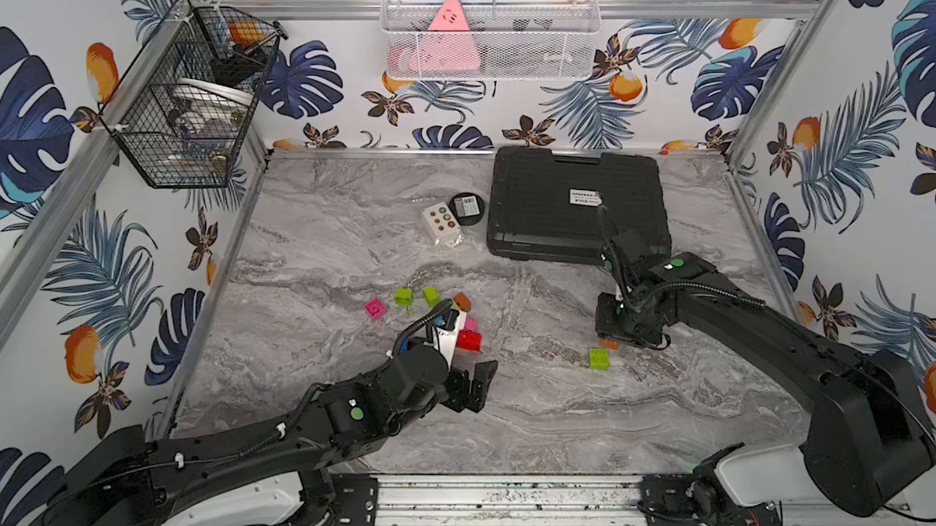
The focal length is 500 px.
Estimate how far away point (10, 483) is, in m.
0.583
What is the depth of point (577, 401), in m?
0.865
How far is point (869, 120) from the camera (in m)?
0.849
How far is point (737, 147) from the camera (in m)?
1.226
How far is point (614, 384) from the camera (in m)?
0.887
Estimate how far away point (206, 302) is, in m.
1.037
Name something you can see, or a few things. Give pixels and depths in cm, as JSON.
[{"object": "pink triangle card", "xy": [449, 44], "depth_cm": 92.5}, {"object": "black round tape measure", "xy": [467, 207], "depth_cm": 110.8}, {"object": "white remote control", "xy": [441, 221], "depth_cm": 106.3}, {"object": "black wire basket", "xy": [180, 120], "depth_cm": 85.0}, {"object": "black plastic tool case", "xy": [614, 205], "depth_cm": 104.9}]
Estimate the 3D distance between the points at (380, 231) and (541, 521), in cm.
62.7
